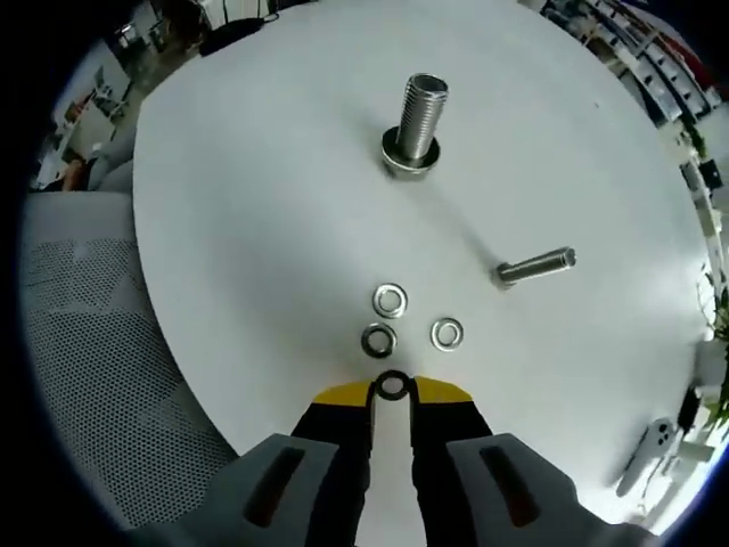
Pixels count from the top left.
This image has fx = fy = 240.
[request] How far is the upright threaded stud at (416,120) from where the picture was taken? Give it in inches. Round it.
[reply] 4 in
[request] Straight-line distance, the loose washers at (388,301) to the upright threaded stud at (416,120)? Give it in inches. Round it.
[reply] 4 in
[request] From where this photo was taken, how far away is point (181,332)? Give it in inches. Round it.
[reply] 5 in
